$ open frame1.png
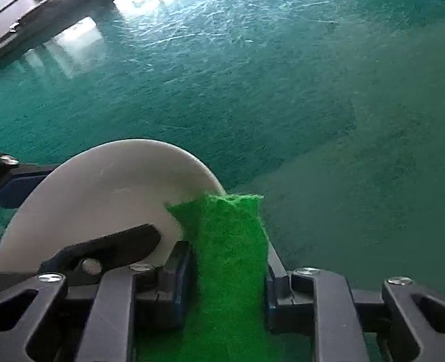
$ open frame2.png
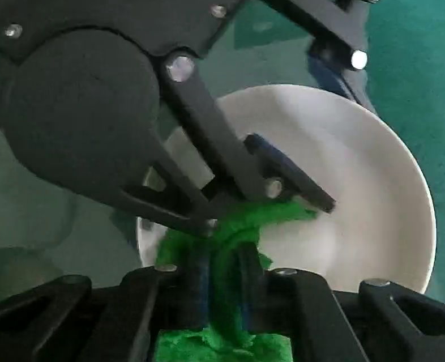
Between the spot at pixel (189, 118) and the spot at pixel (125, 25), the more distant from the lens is the spot at pixel (189, 118).
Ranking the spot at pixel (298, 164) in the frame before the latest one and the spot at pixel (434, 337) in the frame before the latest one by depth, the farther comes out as the spot at pixel (298, 164) in the frame before the latest one.
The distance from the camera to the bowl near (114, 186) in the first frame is 0.173 meters.
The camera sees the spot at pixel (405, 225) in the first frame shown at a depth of 0.166 meters.
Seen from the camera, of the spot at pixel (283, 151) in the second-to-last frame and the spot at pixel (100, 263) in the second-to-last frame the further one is the spot at pixel (283, 151) in the second-to-last frame.
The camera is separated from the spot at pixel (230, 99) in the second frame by 0.178 meters.
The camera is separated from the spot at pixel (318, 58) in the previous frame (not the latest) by 0.230 meters.
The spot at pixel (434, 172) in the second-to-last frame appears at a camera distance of 0.172 meters.
